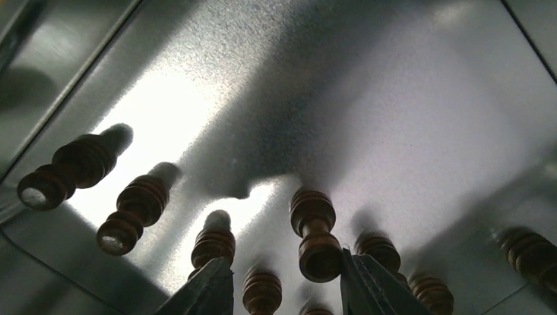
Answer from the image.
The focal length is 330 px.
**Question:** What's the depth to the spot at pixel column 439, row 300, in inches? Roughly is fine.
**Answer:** About 5 in.

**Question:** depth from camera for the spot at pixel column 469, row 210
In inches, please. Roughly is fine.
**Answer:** About 5 in.

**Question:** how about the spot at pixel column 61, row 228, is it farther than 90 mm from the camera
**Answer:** Yes.

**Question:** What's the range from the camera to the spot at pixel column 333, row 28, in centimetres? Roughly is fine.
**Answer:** About 10 cm.

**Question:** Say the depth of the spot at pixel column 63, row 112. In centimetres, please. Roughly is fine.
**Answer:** About 11 cm.

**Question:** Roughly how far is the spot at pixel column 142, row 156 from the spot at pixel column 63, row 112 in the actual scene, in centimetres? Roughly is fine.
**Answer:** About 3 cm.

